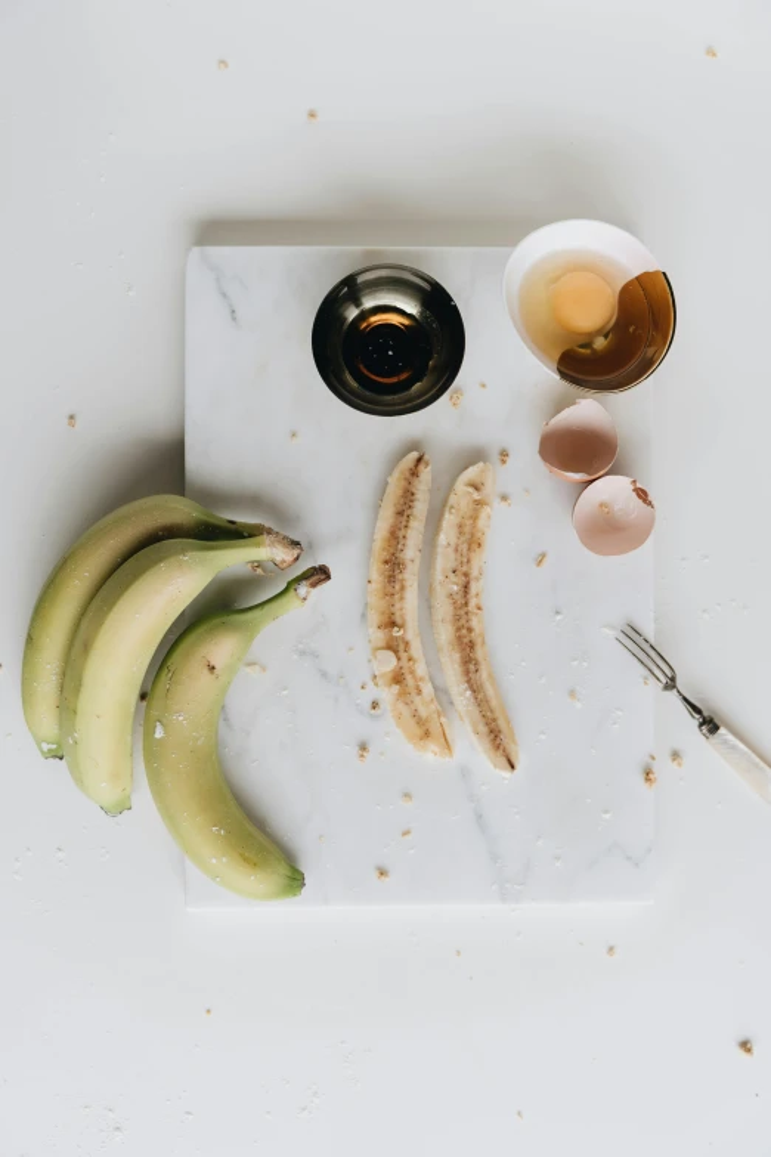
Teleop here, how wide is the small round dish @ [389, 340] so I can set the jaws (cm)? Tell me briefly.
The small round dish @ [389, 340] has a width of 8.1cm.
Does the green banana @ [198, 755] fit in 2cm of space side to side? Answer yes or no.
no
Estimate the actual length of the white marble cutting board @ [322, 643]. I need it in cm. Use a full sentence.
Tip to tip, the white marble cutting board @ [322, 643] measures about 37.5cm.
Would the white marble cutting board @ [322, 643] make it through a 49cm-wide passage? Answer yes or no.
yes
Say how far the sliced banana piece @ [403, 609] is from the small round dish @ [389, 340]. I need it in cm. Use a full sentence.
The sliced banana piece @ [403, 609] and the small round dish @ [389, 340] are 14.4cm apart.
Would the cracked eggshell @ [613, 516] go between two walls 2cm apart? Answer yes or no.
no
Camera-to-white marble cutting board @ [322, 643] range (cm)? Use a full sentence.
In this image, the depth of the white marble cutting board @ [322, 643] is roughly 59.3cm.
